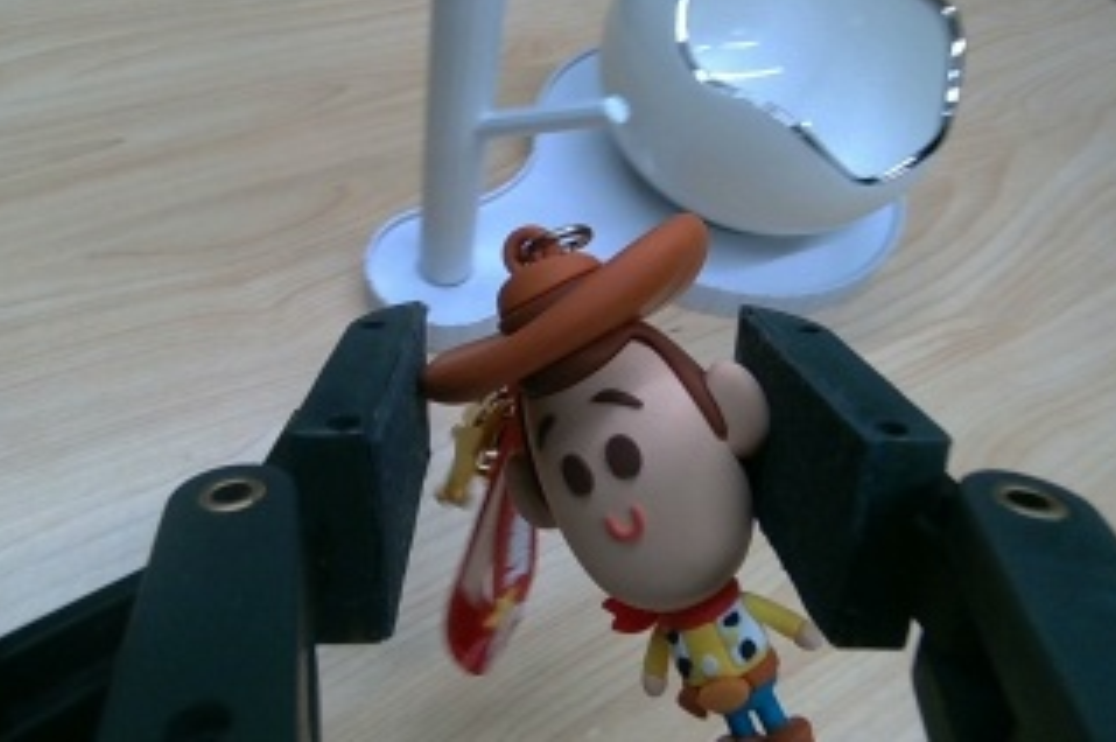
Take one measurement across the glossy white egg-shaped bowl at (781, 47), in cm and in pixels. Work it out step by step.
Physical size ≈ 13.8 cm
Edge pixels: (603, 68), (960, 68)
Apparent size = 960 − 603 = 357 px
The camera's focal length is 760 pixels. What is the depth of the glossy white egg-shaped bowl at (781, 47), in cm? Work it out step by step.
Depth = focal length × physical size / apparent size = 760 × 13.8 / 357 = 29.4 cm
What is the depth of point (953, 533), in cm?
6.6
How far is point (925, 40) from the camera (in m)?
0.296
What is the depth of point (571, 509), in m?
0.089
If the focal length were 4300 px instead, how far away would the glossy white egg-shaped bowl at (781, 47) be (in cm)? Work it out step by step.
Depth = focal length × physical size / apparent size = 4300 × 13.8 / 357 = 166.2 cm
